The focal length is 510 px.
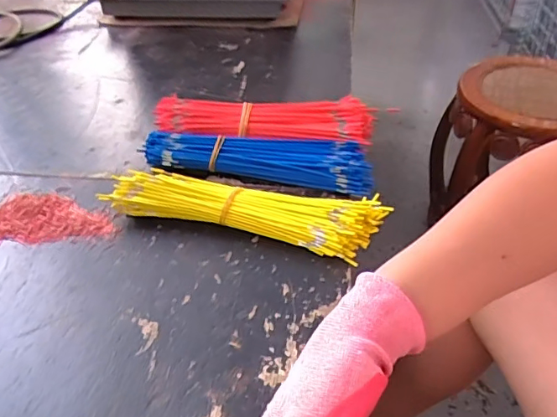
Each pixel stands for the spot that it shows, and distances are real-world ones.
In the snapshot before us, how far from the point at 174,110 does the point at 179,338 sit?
0.307 m

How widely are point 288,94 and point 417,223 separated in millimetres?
735

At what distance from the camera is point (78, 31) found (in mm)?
909

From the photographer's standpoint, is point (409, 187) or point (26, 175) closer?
point (26, 175)

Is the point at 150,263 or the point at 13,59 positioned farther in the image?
the point at 13,59

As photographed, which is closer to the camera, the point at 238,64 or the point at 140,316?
the point at 140,316

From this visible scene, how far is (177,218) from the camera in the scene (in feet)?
1.678

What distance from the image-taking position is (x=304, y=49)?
83.0 cm

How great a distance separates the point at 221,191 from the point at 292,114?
0.500 ft

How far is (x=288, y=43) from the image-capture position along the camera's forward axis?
83.4cm

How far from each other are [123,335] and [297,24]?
2.134 ft

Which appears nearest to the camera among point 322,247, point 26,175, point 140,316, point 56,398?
point 56,398

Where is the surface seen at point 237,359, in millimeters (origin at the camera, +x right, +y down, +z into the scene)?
(-31, 117, 387)

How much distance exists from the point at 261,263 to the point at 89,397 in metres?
0.181

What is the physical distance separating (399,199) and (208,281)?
1.032m

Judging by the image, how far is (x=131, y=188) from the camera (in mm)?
511

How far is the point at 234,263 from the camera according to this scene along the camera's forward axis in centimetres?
46.9

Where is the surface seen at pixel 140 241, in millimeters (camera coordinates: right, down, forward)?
(-134, 33, 497)

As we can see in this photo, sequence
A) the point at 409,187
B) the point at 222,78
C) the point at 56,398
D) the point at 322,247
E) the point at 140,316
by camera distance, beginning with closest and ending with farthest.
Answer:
the point at 56,398
the point at 140,316
the point at 322,247
the point at 222,78
the point at 409,187

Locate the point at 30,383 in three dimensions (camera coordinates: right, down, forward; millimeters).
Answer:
(-188, 134, 380)

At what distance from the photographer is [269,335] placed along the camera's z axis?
15.91 inches

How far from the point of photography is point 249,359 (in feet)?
1.270

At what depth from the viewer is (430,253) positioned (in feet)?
0.961
